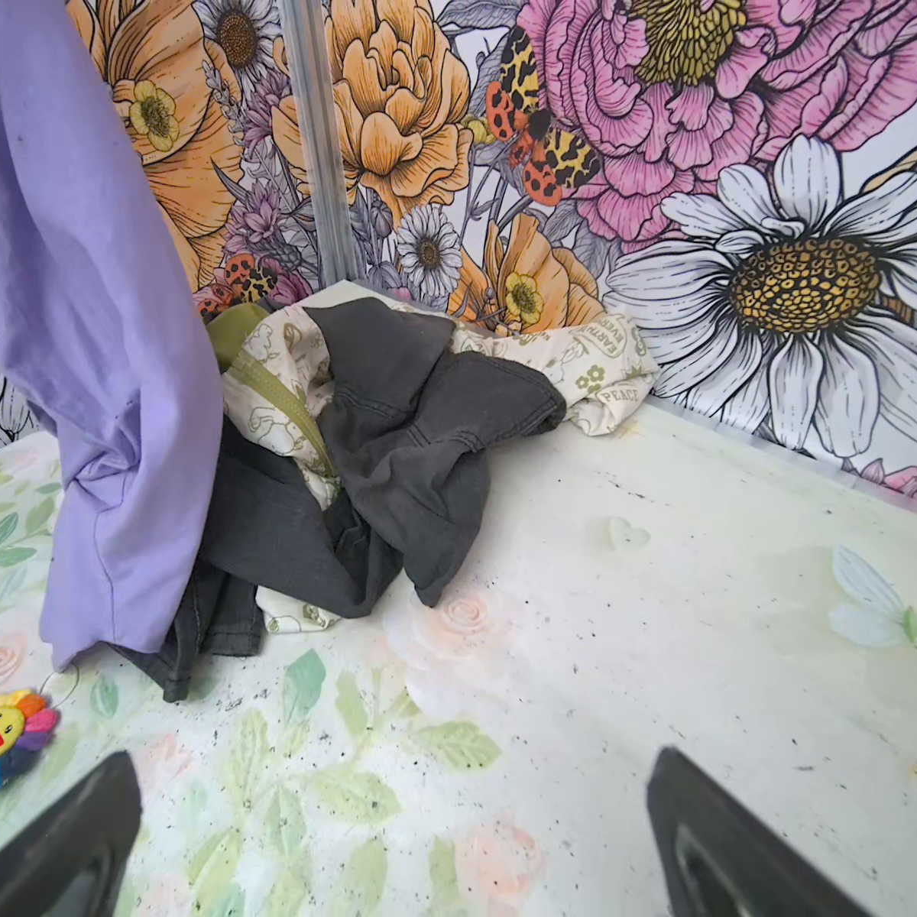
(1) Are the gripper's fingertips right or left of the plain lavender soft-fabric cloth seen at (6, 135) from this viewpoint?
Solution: Right
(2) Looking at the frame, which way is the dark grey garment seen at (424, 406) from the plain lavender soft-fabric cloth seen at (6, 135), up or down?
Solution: Down
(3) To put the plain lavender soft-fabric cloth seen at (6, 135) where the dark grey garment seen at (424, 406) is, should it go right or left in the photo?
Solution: Right
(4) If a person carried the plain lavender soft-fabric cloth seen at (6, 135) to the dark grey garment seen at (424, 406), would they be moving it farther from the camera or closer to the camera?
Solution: Farther
